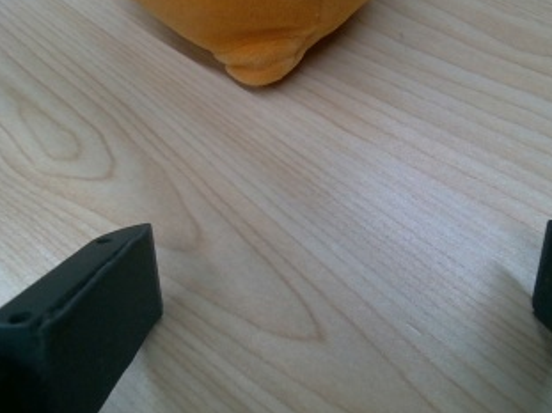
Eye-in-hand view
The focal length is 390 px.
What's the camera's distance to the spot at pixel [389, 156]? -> 0.114 m
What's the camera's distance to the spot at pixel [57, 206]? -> 0.115 m
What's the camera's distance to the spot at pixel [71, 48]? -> 0.146 m
